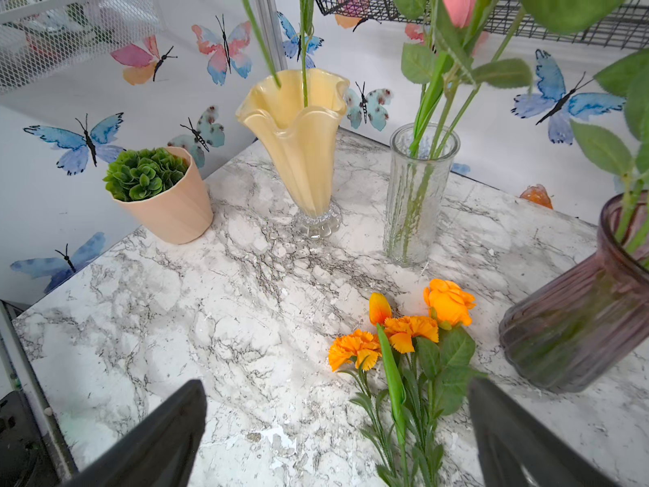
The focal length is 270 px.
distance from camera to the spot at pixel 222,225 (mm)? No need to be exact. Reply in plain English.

Around 536 mm.

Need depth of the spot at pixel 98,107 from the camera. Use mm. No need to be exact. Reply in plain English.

I'd estimate 498 mm.

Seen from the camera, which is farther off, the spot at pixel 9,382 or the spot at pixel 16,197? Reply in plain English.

The spot at pixel 16,197 is the more distant one.

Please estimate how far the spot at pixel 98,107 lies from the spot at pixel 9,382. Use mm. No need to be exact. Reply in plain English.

roughly 427 mm

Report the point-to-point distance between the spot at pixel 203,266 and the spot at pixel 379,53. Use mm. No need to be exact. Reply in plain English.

About 506 mm apart.

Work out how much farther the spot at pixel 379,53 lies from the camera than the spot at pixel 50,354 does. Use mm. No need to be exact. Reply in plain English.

Around 110 mm deeper.

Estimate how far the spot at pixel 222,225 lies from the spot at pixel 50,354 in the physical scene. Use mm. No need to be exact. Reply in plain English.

~311 mm

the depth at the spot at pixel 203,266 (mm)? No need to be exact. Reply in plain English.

It's 486 mm away.

